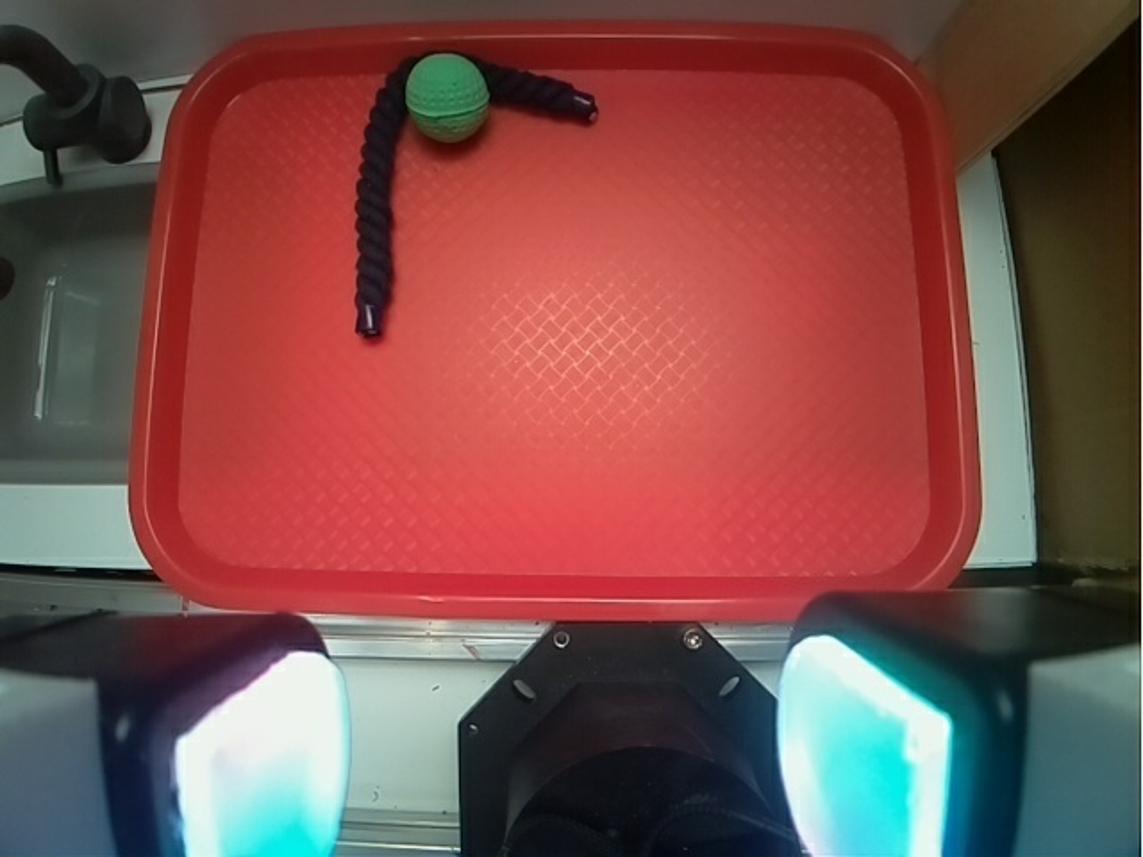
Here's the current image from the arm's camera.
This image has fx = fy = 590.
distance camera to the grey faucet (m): 0.293
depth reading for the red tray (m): 0.291
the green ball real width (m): 0.044
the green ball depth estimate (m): 0.300
